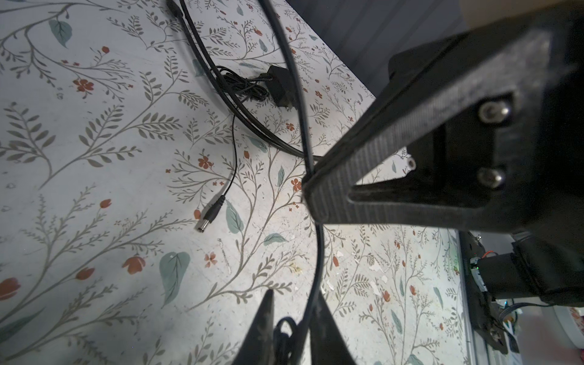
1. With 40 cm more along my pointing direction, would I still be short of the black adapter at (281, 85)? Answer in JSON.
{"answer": false}
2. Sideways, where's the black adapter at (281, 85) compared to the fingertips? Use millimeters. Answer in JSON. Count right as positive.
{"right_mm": -11}
